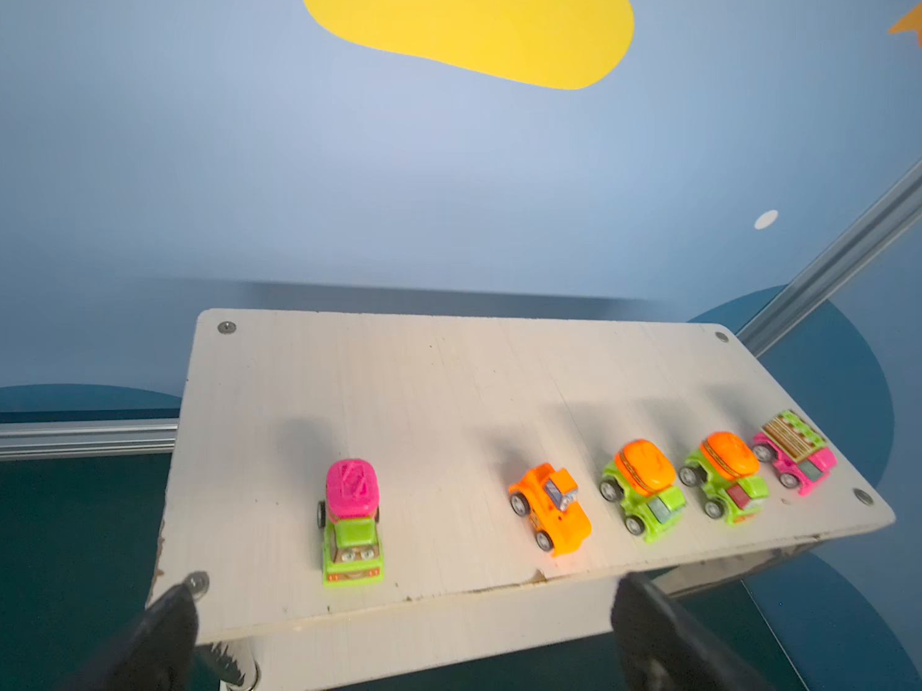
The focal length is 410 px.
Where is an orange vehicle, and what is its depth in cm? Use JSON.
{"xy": [544, 492], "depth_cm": 23.0}
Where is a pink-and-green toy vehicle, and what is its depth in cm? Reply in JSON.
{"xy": [787, 445], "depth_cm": 29.3}
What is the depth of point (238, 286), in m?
0.415
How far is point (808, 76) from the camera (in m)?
0.369
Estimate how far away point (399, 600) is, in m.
0.198
